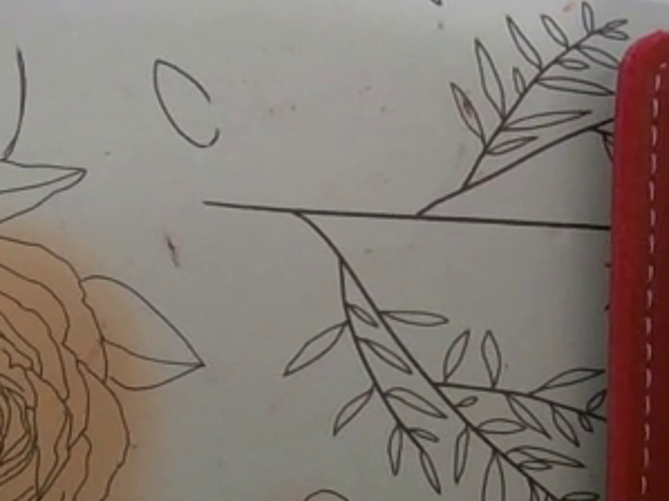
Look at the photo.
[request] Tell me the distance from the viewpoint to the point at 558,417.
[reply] It's 0.106m away.
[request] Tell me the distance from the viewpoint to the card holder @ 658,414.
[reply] It's 0.098m away.
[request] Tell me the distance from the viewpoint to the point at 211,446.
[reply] It's 0.099m away.
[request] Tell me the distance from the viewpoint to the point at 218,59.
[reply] It's 0.098m away.
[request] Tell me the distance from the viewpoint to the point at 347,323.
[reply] It's 0.101m away.
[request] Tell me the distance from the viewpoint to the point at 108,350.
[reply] It's 0.097m away.
